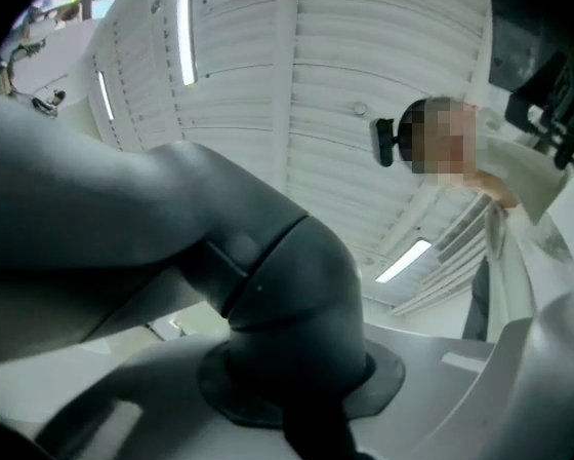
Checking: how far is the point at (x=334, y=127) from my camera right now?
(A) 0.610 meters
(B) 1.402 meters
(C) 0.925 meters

(B)

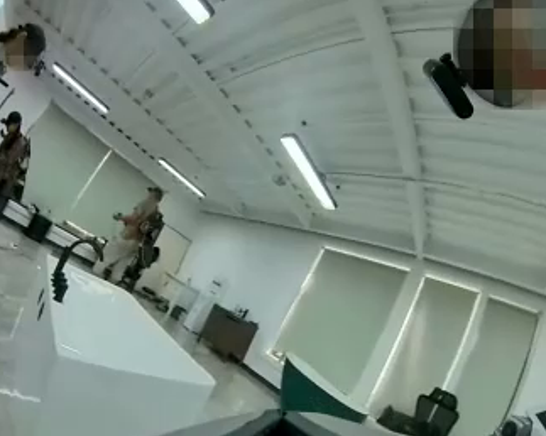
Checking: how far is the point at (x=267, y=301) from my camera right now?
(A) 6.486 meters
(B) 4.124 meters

(B)

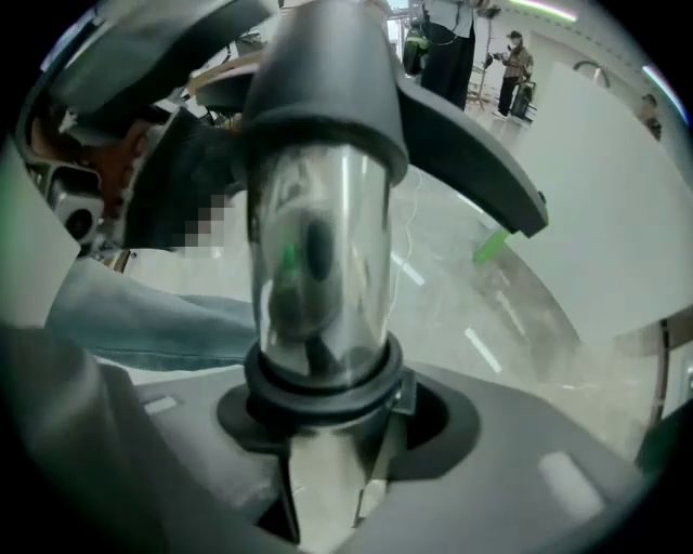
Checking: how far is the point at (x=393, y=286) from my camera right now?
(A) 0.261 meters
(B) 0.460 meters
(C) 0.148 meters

(B)

